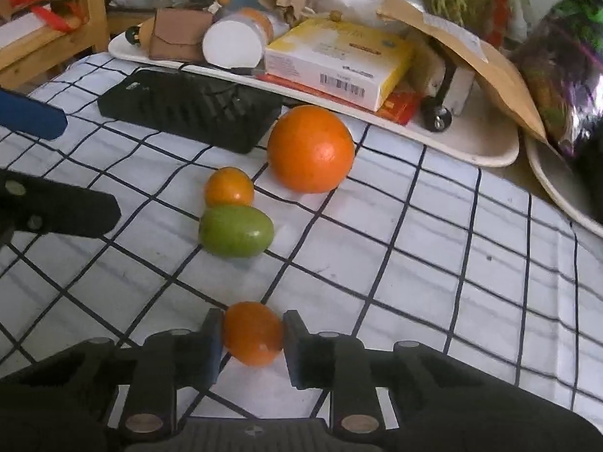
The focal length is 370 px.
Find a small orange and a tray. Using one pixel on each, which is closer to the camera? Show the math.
Small orange: at (228, 186), depth ≈ 19.9 cm
Tray: at (489, 144), depth ≈ 25.2 cm
Depths: 19.9 < 25.2
Closer to the camera: small orange
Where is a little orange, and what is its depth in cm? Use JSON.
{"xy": [252, 332], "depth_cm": 13.7}
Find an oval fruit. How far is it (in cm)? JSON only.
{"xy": [236, 230], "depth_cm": 18.2}
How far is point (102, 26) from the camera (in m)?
0.685
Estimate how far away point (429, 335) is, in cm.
16.3
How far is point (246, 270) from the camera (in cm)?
19.0
